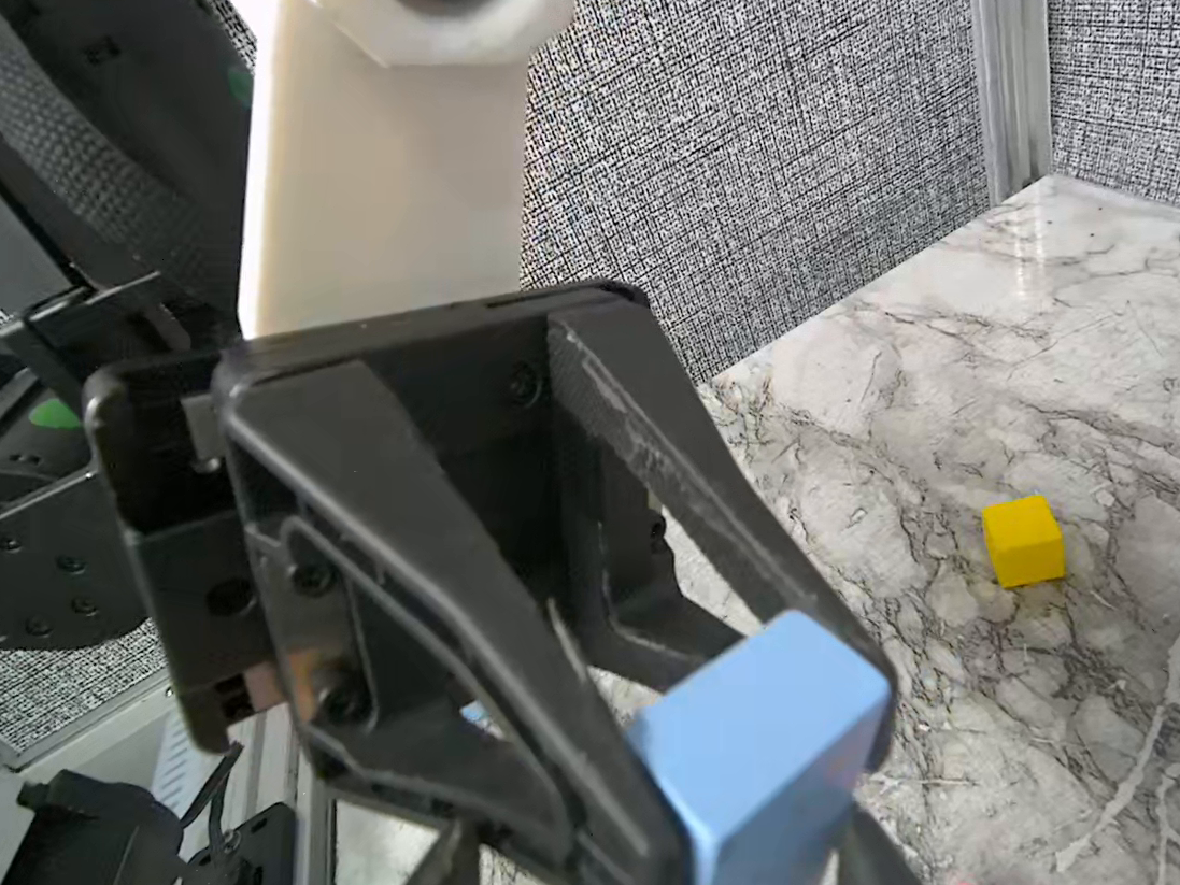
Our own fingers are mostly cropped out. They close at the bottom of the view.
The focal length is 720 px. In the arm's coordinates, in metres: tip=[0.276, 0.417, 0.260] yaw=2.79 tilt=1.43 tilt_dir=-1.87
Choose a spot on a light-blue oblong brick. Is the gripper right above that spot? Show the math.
Light-blue oblong brick: pixel (768, 762)
Where the gripper would land: (663, 862)
Gap right in the picture ≈ 0.019 m
Gap up in the picture ≈ -0.002 m
Picture right, in the arm's axes = (cos(yaw), sin(yaw)) = (cos(2.79), sin(2.79)) = (-0.939, 0.344)
Picture up, in the arm's axes = (-sin(yaw), cos(yaw)) = (-0.344, -0.939)
Move = gap right × picture right + gap up × picture up = 0.019 × (-0.939, 0.344) + (-0.002) × (-0.344, -0.939) = (-0.017, 0.008) m
New position = tip + move = (0.276, 0.417) + (-0.017, 0.008) = (0.259, 0.425) m
Length of the move = √((-0.017)² + 0.008²) = 0.019 m
Lined up (within 0.02 m)? 0.019 < 0.02, so yes
